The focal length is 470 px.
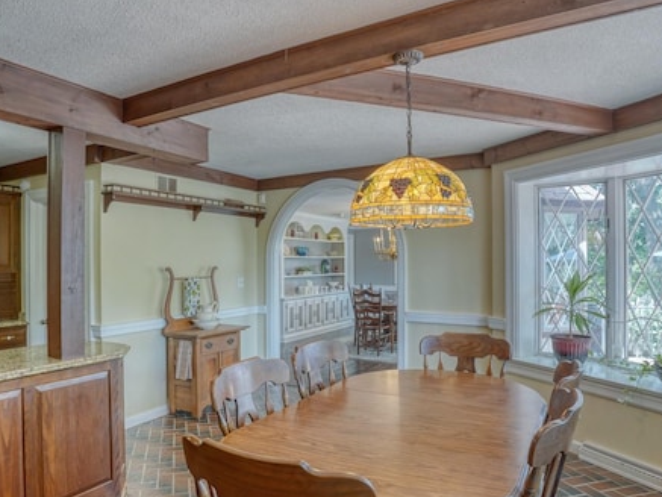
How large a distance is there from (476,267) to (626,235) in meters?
1.17

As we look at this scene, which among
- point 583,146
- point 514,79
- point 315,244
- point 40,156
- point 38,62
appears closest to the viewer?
point 38,62

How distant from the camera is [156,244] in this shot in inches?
167

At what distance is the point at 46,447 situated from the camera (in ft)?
7.42

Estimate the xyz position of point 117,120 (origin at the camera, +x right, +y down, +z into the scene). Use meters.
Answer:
(-1.27, -0.76, 2.71)

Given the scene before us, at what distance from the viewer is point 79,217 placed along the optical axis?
2.56 m

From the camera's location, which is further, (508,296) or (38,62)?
(508,296)

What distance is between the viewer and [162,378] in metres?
4.20

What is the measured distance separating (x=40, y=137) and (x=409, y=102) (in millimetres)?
2784

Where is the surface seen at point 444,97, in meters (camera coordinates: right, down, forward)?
(0.61, -0.81, 2.62)

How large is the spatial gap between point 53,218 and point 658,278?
3.89 m

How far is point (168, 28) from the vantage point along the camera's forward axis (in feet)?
6.28

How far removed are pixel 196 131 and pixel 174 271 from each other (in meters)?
1.62

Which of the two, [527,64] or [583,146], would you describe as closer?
[527,64]

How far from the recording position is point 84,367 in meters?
2.47

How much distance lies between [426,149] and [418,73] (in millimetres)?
1744

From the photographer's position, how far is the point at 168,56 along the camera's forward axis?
2178 millimetres

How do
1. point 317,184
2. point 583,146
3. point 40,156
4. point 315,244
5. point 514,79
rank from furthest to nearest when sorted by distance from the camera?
point 315,244 > point 317,184 > point 40,156 > point 583,146 > point 514,79

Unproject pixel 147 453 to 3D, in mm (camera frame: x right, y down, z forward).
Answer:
(-1358, 1518, 3299)

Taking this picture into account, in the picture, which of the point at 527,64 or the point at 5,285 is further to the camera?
the point at 5,285

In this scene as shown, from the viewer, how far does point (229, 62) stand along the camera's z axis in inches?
88.7

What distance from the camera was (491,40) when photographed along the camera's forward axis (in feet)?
6.09

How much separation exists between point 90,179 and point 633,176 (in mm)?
4195
